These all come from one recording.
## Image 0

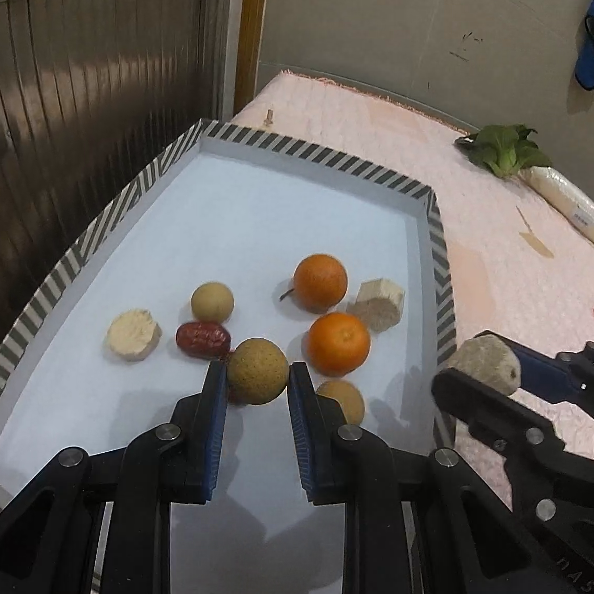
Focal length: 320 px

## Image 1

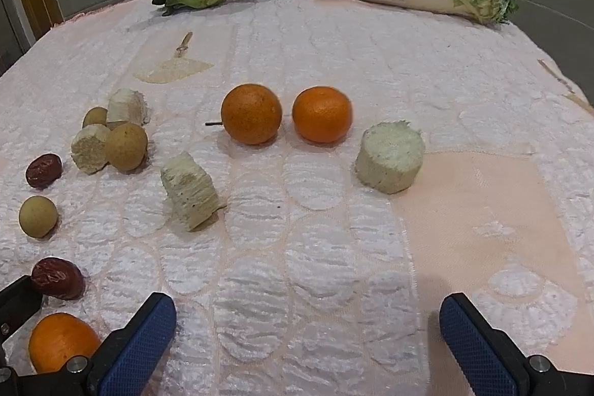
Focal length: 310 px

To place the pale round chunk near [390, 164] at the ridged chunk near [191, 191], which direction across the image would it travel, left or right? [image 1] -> Left
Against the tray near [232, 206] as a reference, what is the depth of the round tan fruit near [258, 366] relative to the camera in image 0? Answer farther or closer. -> Closer
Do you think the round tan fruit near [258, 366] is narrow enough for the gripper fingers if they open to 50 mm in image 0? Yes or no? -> Yes
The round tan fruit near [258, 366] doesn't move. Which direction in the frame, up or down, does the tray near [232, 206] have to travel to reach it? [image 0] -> Down
